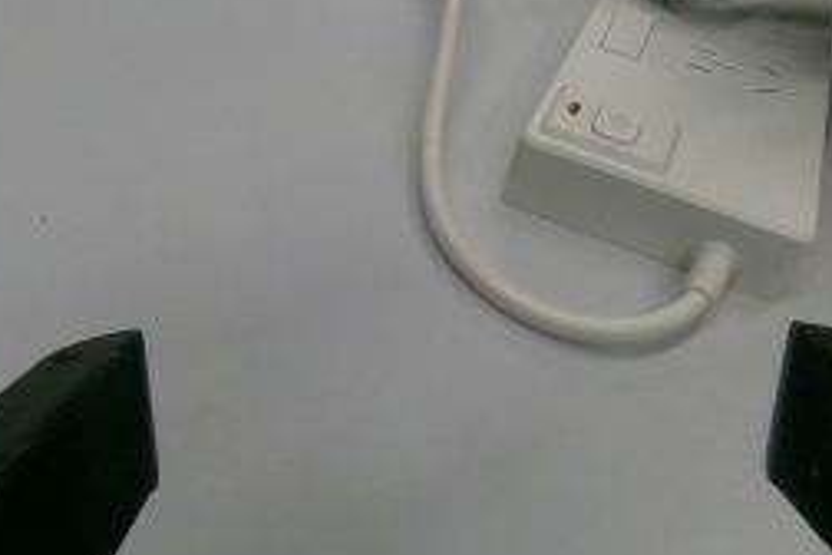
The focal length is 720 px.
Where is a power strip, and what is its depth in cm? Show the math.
Location: (671, 143)
Edges: (574, 47), (823, 136)
Size in pixels = √((823 − 574)² + (136 − 47)²) = 264 px
True size ≈ 8.3 cm
Depth = focal length × true size / size in pixels = 720 × 8.3 / 264 = 22.6 cm
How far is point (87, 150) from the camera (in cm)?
22.2
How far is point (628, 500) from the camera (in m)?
0.167
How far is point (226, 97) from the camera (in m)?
0.245
